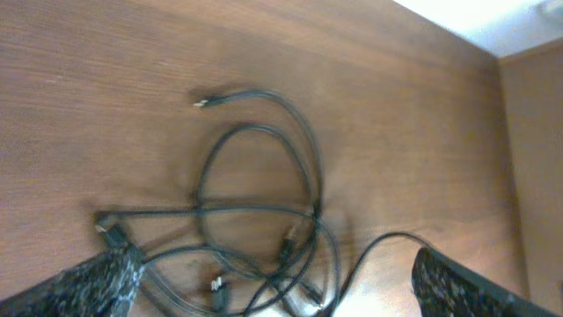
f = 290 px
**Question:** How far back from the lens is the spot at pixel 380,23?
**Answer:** 47.7 cm

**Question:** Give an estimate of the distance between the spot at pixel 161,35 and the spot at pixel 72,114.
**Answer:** 10.7 cm

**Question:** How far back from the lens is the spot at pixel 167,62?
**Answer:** 26.9 cm

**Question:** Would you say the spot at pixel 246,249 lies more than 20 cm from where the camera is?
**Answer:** Yes

